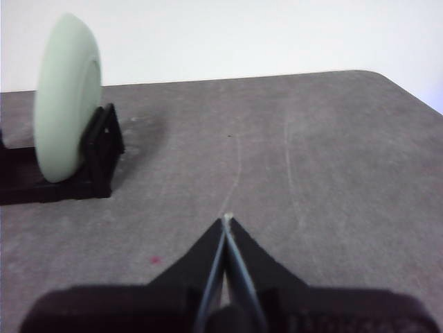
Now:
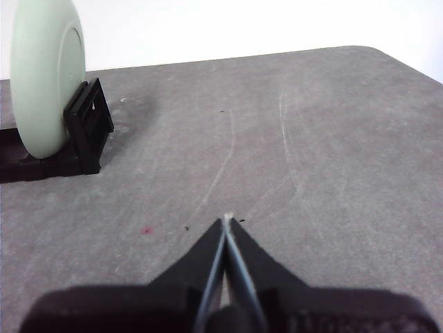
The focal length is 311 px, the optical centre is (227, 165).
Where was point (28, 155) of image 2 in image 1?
[43, 179]
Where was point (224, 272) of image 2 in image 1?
on the gripper
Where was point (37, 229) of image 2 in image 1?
[51, 254]
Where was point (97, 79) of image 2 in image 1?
[111, 105]
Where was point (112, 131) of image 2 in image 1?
[123, 152]
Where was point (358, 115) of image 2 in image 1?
[361, 146]
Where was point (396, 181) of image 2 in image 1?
[394, 219]
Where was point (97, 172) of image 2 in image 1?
[109, 196]
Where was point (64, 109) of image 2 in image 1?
[81, 137]
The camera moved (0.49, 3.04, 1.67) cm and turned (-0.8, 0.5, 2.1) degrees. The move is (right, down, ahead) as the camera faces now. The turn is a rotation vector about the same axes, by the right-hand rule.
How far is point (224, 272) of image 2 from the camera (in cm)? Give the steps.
Match in image 1: it moves with the camera, so can't triangulate
Estimated depth ~ 12.0 cm
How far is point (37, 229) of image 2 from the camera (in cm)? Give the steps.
Match in image 1: (51, 254)
Lens distortion: small
With the camera's turn undone = (51, 254) rotated by (0.8, -0.5, -2.1) degrees = (51, 256)
Parallax in y = 256 - 229 = 27 px
Pixels from centre = 256 - 165 = 91 px
Depth = (focal length * move down - pixels from centre * move ahead) / parallax = (311 * 3.04 - 91 * 1.67) / 27 = (945.44 - 151.97) / 27 = 793.47 / 27 = 29.4 cm
